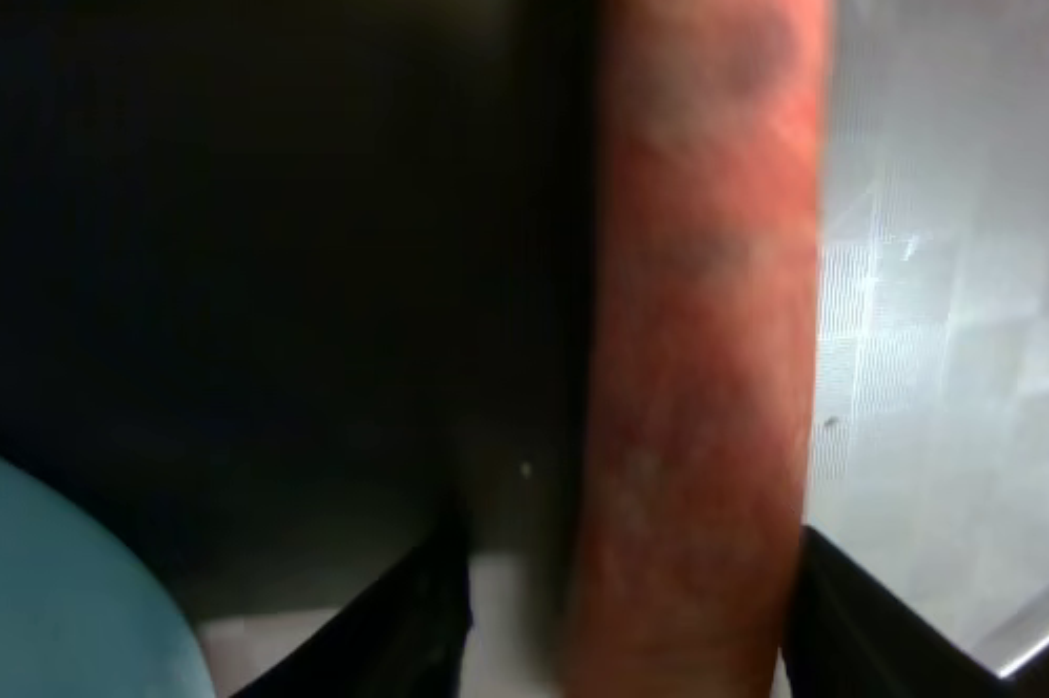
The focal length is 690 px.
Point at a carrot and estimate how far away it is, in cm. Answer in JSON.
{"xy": [713, 68], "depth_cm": 6.8}
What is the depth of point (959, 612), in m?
0.116
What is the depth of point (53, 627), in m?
0.074
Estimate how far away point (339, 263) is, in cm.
7.7
